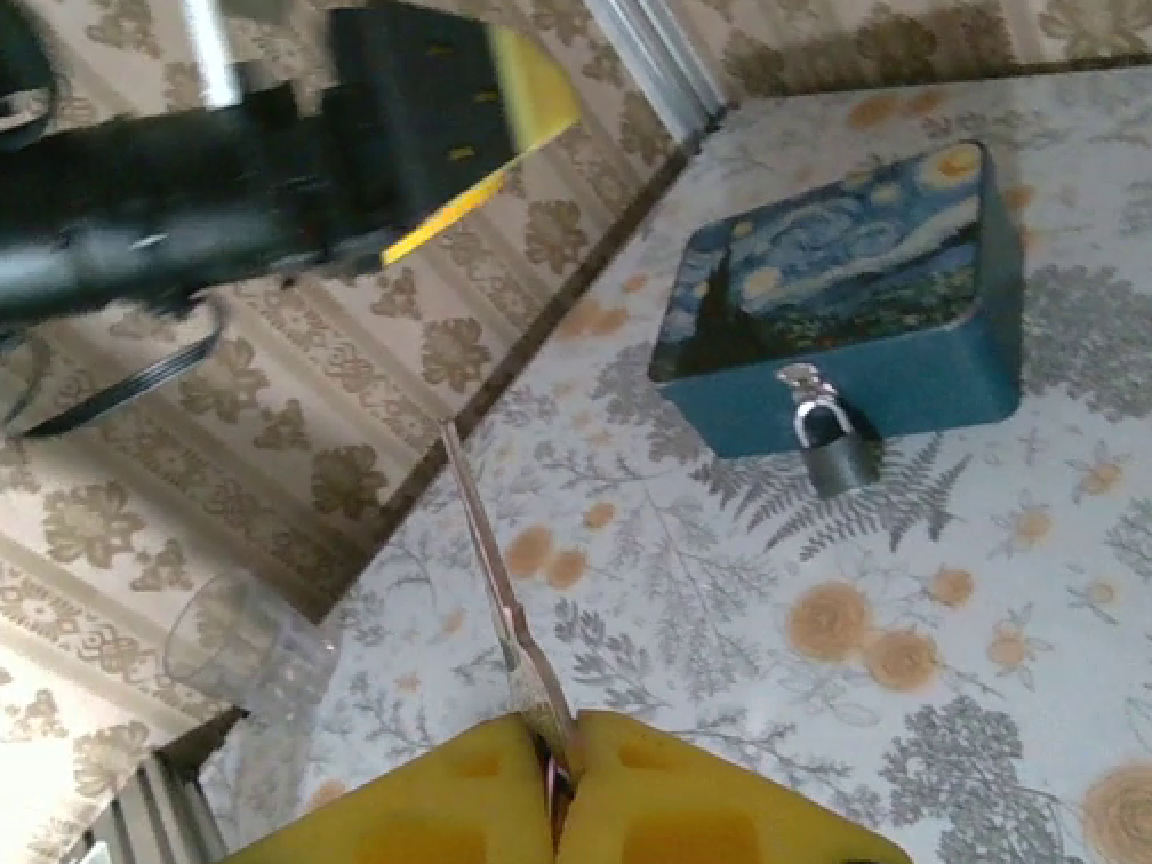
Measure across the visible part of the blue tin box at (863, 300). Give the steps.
Real size ≈ 18.5 cm
Edges: (659, 333), (1020, 275)
Apparent size = sqrt((1020 - 659)^2 + (333 - 275)^2) = 366 px
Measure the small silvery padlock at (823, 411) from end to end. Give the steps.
Real size ≈ 6.8 cm
Edges: (808, 364), (850, 490)
Apparent size = sqrt((850 - 808)^2 + (490 - 364)^2) = 133 px
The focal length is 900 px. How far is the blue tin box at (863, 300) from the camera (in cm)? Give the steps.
Distance = focal length * real size / apparent size = 900 * 18.5 / 366 = 45.5 cm
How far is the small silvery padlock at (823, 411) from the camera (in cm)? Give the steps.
Distance = focal length * real size / apparent size = 900 * 6.8 / 133 = 46.0 cm
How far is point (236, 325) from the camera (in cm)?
67.3
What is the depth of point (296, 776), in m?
0.58
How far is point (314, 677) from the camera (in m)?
0.61
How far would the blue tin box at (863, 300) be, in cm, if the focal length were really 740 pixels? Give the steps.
Distance = focal length * real size / apparent size = 740 * 18.5 / 366 = 37.4 cm
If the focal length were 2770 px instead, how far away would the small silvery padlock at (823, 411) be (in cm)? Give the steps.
Distance = focal length * real size / apparent size = 2770 * 6.8 / 133 = 141.6 cm
